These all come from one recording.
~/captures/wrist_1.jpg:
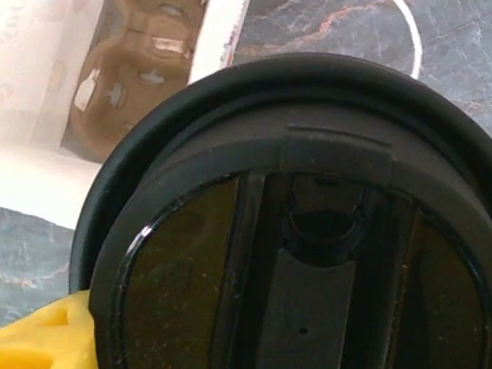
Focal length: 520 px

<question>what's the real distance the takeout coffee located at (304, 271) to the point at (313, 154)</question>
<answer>0.020 m</answer>
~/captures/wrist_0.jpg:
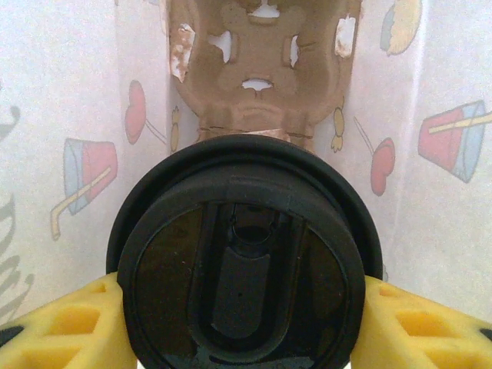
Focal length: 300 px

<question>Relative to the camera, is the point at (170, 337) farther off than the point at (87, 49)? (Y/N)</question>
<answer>N</answer>
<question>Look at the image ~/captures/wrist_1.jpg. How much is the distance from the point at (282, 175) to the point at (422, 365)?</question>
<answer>0.039 m</answer>
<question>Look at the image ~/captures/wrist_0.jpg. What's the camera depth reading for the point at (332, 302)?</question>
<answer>0.080 m</answer>
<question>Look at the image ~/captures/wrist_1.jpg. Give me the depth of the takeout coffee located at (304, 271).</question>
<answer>0.084 m</answer>
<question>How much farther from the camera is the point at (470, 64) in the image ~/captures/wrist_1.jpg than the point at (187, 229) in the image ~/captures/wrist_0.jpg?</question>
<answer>0.297 m</answer>
